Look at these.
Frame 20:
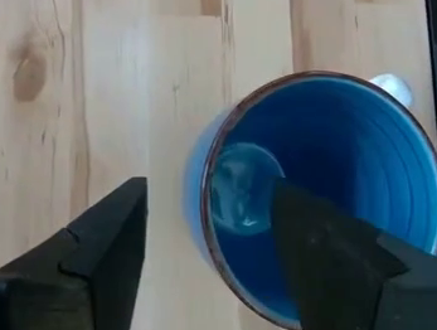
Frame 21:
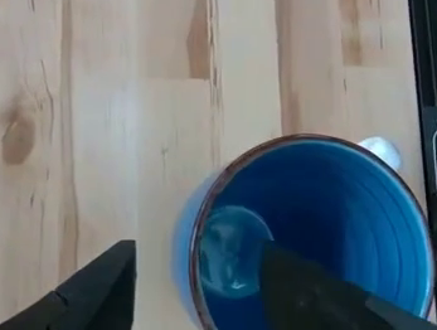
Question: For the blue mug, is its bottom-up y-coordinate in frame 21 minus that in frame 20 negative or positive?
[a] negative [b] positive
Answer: a

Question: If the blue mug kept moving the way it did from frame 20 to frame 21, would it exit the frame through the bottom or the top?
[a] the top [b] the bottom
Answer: b

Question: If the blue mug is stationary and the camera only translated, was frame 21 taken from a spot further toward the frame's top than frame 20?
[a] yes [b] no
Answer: a

